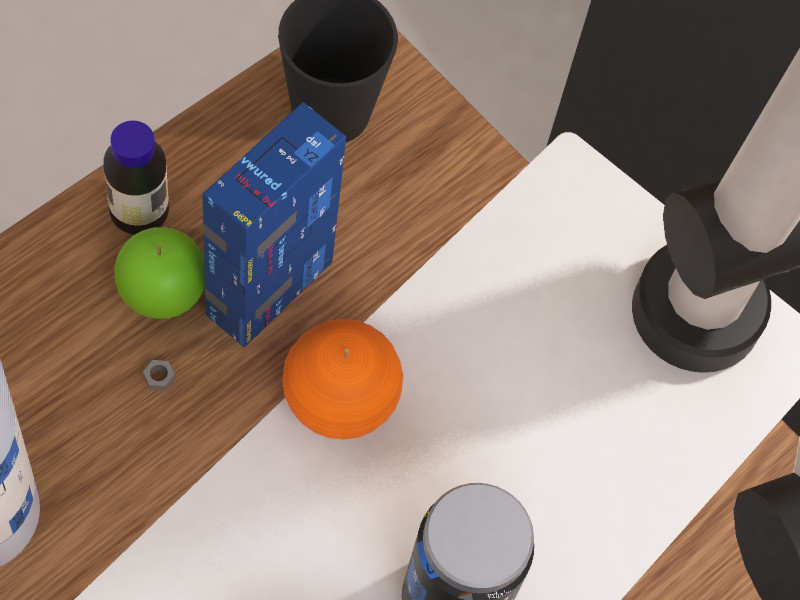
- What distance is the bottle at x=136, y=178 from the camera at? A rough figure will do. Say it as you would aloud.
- one hundred twenty-seven centimetres
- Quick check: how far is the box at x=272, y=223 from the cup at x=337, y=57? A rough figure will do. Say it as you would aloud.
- twenty-five centimetres
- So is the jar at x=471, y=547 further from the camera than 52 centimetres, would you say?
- yes
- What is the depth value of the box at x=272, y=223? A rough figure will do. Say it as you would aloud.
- one hundred seventeen centimetres
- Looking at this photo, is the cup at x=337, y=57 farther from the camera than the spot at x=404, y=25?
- no
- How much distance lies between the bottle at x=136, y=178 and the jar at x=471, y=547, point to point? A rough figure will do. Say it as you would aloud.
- thirty-six centimetres
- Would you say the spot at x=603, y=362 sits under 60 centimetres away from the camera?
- no
